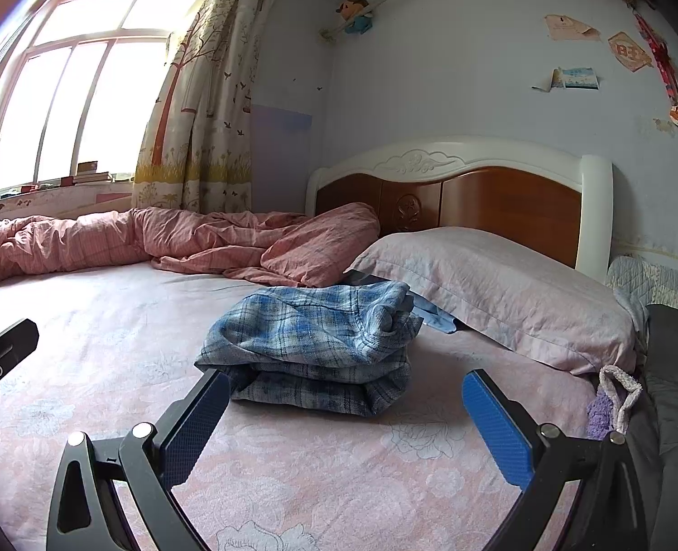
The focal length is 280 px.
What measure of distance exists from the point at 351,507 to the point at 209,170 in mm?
1325

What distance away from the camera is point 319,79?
4.852 feet

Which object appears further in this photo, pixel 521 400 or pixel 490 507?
pixel 521 400

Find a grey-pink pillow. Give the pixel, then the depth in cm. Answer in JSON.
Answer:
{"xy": [497, 287], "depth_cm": 40.4}

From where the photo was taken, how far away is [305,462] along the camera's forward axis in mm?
168

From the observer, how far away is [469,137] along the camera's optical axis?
831mm

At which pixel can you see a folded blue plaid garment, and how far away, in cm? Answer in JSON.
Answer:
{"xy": [319, 342], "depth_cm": 23.4}

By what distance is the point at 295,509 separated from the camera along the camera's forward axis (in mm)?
125

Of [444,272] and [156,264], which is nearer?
[444,272]

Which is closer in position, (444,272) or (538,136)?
(444,272)

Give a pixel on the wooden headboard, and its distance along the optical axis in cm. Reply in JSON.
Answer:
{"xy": [507, 202], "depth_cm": 73.8}

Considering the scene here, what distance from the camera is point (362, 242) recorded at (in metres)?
0.75

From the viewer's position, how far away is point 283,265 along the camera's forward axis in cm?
72.0

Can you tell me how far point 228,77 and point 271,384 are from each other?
1.39m

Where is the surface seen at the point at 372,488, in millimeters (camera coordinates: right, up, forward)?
(21, -140, 144)

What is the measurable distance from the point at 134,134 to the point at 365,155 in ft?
4.15

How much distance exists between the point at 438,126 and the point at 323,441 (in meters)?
1.11

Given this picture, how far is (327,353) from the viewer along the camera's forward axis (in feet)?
0.75

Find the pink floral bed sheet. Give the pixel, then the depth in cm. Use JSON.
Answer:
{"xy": [329, 474], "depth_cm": 15.7}

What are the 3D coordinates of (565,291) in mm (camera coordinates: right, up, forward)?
(367, -20, 343)

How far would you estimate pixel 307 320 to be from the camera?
0.27 metres
